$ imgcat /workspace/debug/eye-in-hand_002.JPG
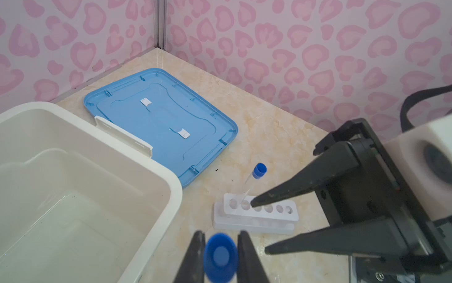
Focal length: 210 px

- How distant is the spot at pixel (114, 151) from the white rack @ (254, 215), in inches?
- 9.8 inches
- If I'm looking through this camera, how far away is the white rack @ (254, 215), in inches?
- 14.7 inches
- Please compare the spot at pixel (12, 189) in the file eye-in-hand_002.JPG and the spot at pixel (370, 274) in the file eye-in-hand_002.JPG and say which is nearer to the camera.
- The spot at pixel (12, 189) in the file eye-in-hand_002.JPG
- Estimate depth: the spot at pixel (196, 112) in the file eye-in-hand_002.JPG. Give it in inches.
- 21.9 inches
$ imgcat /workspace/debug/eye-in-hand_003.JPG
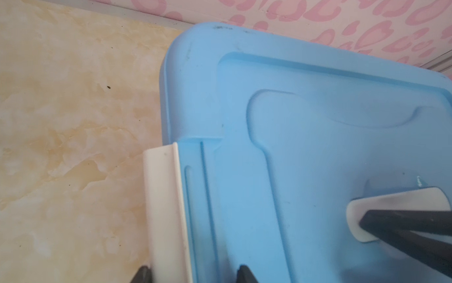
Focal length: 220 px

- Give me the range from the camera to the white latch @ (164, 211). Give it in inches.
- 3.6 inches
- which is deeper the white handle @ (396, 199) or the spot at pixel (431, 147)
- The spot at pixel (431, 147)
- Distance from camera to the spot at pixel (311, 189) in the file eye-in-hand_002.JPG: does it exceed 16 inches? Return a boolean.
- False
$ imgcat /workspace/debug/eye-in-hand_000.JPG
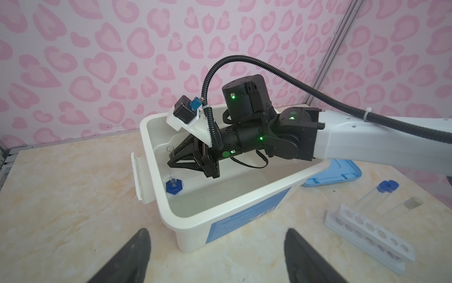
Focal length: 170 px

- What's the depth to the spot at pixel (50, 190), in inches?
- 14.4 inches
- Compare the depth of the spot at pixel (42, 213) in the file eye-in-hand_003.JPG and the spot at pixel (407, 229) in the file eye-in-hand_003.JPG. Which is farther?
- The spot at pixel (42, 213) in the file eye-in-hand_003.JPG
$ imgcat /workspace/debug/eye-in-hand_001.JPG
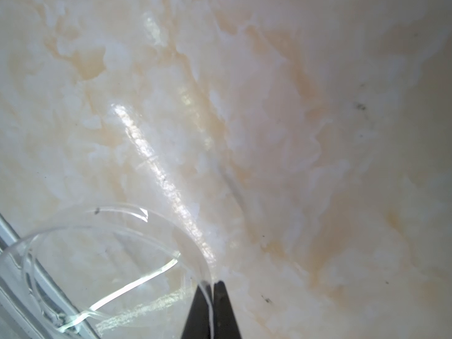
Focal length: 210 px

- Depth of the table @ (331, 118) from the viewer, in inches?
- 4.7 inches
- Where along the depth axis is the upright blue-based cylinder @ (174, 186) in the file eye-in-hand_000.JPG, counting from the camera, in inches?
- 16.4 inches
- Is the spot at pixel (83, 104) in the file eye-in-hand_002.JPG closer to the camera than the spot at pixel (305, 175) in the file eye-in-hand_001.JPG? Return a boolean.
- False
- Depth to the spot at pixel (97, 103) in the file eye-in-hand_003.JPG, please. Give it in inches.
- 10.1 inches
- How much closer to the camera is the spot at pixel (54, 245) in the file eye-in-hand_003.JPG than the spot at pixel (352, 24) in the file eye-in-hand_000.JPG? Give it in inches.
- 21.2 inches
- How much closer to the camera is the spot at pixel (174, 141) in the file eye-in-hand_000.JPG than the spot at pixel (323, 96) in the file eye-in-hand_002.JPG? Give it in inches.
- 10.3 inches
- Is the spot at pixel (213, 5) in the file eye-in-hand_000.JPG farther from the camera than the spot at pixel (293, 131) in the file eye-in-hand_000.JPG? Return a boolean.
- True
